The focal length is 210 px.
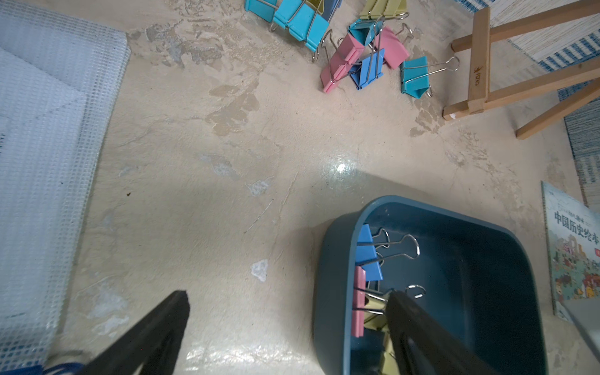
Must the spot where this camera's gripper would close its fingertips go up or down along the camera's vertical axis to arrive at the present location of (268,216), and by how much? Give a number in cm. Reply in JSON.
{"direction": "up", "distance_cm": 2.0}

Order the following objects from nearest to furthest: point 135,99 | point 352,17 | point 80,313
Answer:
point 80,313
point 135,99
point 352,17

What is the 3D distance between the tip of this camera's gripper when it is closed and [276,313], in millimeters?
103

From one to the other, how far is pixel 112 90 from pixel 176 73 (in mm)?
51

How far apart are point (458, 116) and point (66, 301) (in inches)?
18.70

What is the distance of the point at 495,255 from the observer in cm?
24.0

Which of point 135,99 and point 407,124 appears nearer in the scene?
point 135,99

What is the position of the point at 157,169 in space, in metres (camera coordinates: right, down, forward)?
(-0.108, -0.009, 0.170)

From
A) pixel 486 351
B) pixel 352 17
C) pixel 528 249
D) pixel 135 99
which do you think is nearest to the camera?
pixel 135 99

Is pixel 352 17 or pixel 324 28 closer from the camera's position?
pixel 324 28

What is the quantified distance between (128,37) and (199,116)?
0.09 metres

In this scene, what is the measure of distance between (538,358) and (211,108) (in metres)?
0.39

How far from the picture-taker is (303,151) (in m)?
0.22

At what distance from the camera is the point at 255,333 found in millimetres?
172

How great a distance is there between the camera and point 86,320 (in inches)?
5.38

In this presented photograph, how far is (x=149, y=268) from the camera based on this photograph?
15.5cm

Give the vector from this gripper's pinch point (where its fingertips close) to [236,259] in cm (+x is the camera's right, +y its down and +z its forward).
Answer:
(-4.6, 1.1, 8.3)

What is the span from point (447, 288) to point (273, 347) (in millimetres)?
225

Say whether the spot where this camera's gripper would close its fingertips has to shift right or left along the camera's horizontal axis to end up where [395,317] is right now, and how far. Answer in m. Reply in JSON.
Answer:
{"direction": "right", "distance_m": 0.045}

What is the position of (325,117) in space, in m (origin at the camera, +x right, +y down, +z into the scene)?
(0.041, -0.071, 0.244)

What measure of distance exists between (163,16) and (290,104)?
140mm

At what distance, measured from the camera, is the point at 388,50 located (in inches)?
11.41

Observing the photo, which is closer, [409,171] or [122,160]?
[122,160]

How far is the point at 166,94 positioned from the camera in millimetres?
184

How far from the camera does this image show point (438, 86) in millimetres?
346

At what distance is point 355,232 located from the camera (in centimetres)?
15.7

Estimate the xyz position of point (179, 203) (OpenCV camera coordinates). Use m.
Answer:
(-0.090, 0.016, 0.171)
